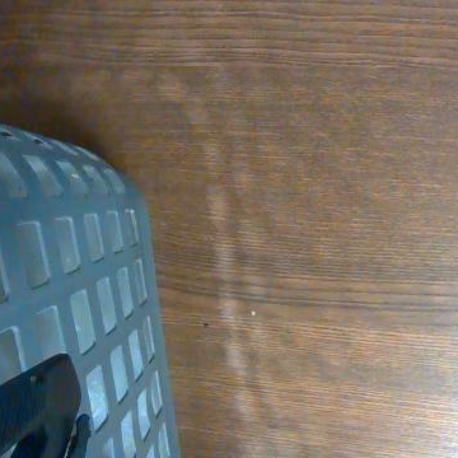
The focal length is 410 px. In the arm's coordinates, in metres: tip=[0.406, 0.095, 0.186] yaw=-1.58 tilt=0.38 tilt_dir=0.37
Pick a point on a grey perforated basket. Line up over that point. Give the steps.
Grey perforated basket: pixel (17, 265)
Where the gripper would land: (327, 249)
Offset right in the image ≈ -0.106 m
Offset up in the image ≈ 0.014 m (measured parallel to the ground, though from here the point appears below the landing spot)
Image right, in the arm's axes = (cos(yaw), sin(yaw)) = (cos(-1.58), sin(-1.58)) = (-0.009, -1.000)
Image up, in the arm's axes = (-sin(yaw), cos(yaw)) = (1.000, -0.009)
Move = offset right × image right + offset up × image up = -0.106 × (-0.009, -1.000) + 0.014 × (1.000, -0.009) = (0.015, 0.106) m
Target = tip + move = (0.406, 0.095) + (0.015, 0.106) = (0.421, 0.201) m
Length of the move = √(0.015² + 0.106²) = 0.107 m
Already lined up (within 0.02 m)? 0.107 ≥ 0.02, so no
